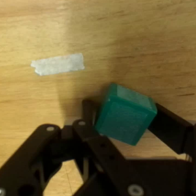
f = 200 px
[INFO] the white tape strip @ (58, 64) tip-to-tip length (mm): 40
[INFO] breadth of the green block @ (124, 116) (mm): 34
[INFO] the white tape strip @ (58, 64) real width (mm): 13
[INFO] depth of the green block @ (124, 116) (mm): 134
